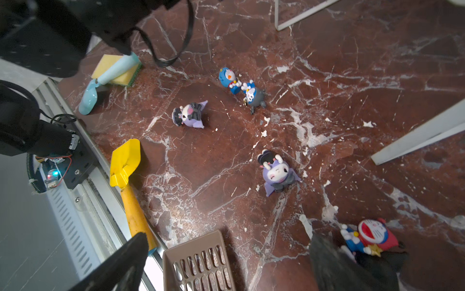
depth check: moving the light-blue scoop at (128, 61) to the brown slotted scoop at (196, 262), does it go closer to the camera or farther from it?
closer
Left or right: which way does the black-and-purple figurine at (280, 176) travel to reach the brown slotted scoop at (196, 262) in this shot?
left
Are the robot's fingers to the right of the yellow scoop at (126, 155)? Reply YES or NO.
YES
Pretend the robot grabs the light-blue scoop at (128, 61) and brings it to the blue figurine at (226, 77). Does the gripper carry it left or right in the frame?
right
Picture-wise, does getting the brown slotted scoop at (196, 262) to the light-blue scoop at (128, 61) require moving it down or up?
up
